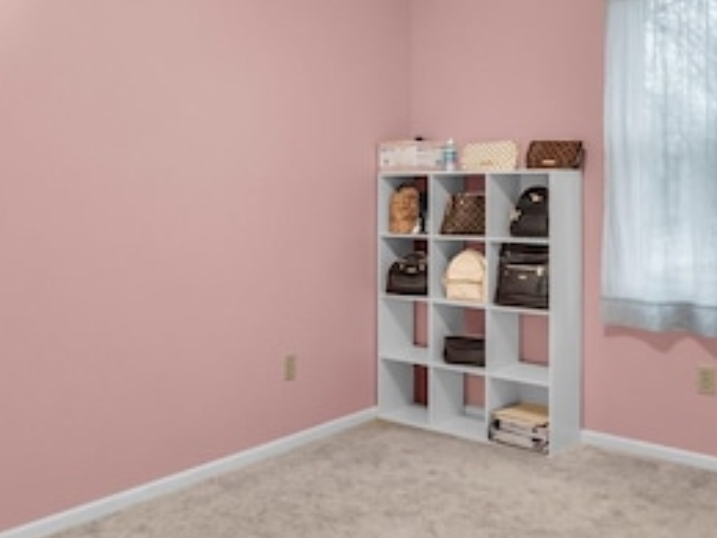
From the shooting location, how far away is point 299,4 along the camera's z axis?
13.0 feet

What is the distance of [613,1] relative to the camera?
3.83 meters

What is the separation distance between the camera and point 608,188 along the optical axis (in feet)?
12.9

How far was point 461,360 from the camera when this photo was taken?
168 inches

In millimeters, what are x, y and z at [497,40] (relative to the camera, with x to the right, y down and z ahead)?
(713, -1187, 4296)

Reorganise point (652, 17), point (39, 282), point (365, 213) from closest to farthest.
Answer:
point (39, 282) → point (652, 17) → point (365, 213)

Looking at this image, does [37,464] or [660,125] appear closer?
[37,464]

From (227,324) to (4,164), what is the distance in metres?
1.25

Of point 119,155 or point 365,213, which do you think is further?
point 365,213

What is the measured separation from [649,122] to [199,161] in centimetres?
199

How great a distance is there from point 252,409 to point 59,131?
155 centimetres

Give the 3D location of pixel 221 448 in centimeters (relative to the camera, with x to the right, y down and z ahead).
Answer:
(-60, 76, 375)

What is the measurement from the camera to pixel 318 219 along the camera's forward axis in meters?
4.17

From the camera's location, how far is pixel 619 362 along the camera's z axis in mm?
4075

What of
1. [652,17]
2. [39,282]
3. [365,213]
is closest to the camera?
[39,282]

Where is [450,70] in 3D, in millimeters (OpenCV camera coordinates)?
(492, -1076, 4489)

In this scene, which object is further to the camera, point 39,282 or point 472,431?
point 472,431

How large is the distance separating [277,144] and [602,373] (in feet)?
6.14

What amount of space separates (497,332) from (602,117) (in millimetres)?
1142

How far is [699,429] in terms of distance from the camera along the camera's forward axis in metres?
3.88

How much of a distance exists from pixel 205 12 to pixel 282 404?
1827mm

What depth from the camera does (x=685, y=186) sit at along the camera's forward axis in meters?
3.72

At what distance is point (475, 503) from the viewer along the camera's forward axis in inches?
135
